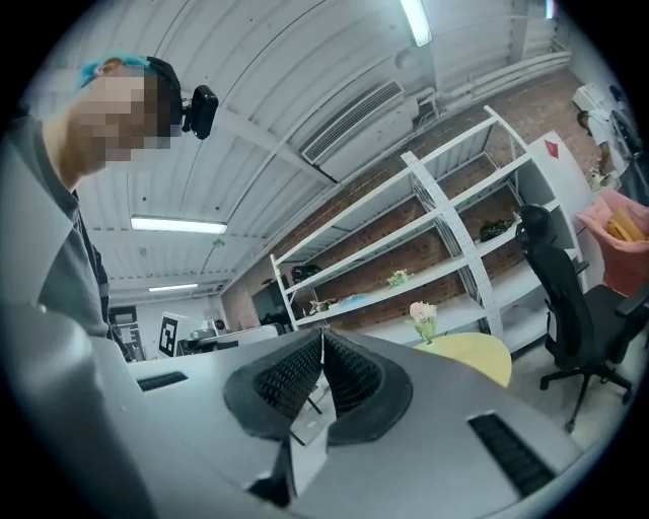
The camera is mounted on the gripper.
Let me know how far beyond the flowers at (423, 314) the spot at (279, 180) sits along the viewing direction. 4.9 ft.
Find the distance between the spot at (183, 242) and the camera. 7.3 ft.
how far apart the spot at (242, 164) and the flowers at (423, 314) 7.0 ft.
Determine the distance from the spot at (290, 215) to the spot at (230, 130). 6.4 ft.
Can you tell how far the spot at (306, 198) is from the camera? 8.6 ft.
depth of the spot at (242, 164) 5.0 ft.
